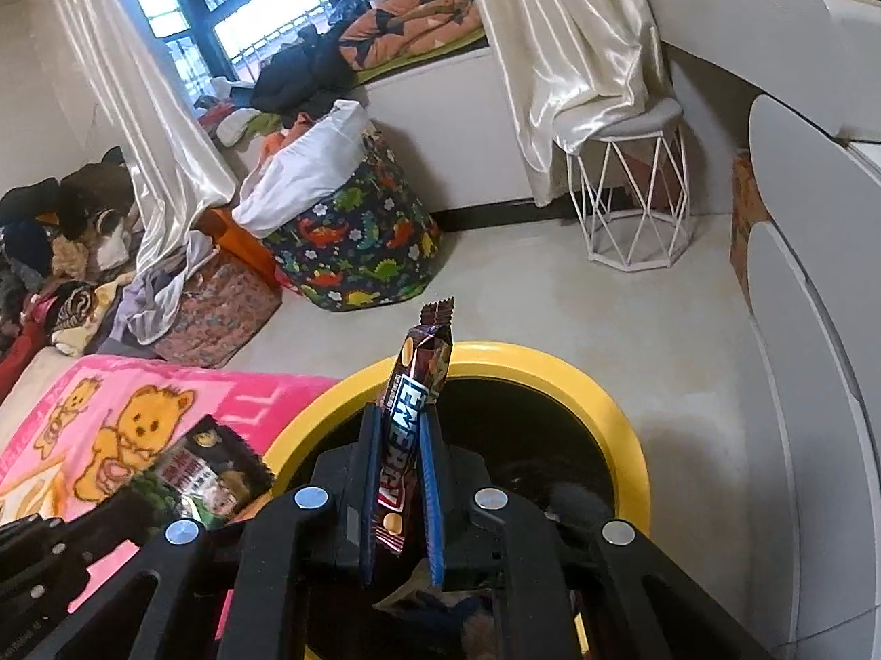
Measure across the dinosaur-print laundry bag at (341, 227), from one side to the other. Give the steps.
Actual size ≈ 51.9 cm
Opposite edges: (284, 276), (405, 175)
Size in pixels = sqrt((405 - 284)^2 + (276 - 175)^2) = 158 px
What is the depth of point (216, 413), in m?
0.41
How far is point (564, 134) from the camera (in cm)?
92.4
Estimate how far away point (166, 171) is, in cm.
155.2
